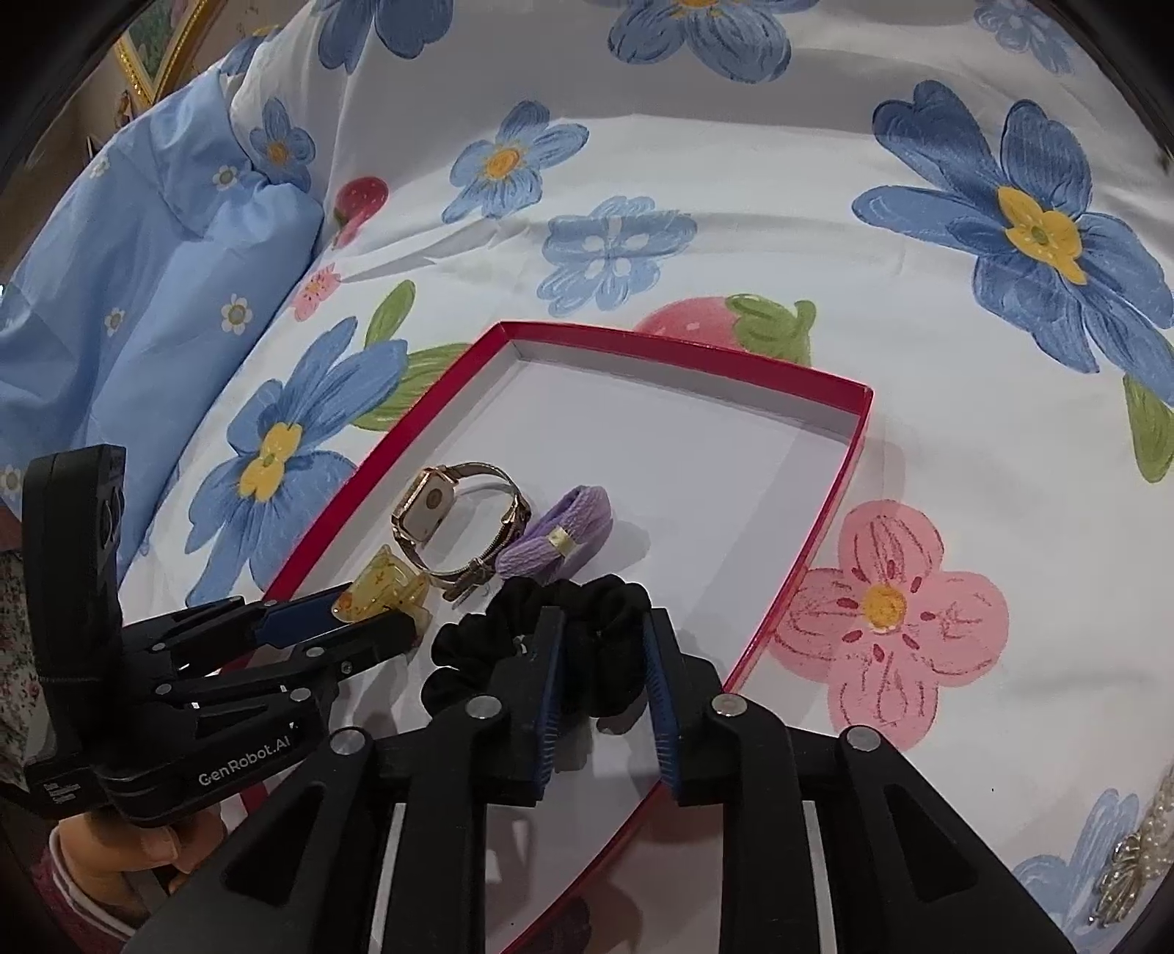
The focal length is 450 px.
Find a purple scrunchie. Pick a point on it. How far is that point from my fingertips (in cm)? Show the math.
Where the fingertips would meet: at (600, 628), depth ≈ 12.9 cm
Purple scrunchie: at (577, 525), depth ≈ 16.0 cm
Ahead = object depth - fingertip depth = 16.0 - 12.9 = 3.1 cm
Right of the fingertips ≈ -0.8 cm
Down from the fingertips ≈ -2.9 cm
Distance = √(ahead² + right² + down²) = √(3.1² + (-0.8)² + (-2.9)²) = 4.3 cm
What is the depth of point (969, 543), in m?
0.115
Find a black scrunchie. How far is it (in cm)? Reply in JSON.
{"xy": [605, 610], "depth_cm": 13.9}
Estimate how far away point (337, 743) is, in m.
0.063
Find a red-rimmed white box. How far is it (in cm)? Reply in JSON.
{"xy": [723, 459], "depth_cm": 17.1}
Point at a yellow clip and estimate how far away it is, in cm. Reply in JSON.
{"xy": [389, 584], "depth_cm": 17.5}
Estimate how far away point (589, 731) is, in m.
0.133
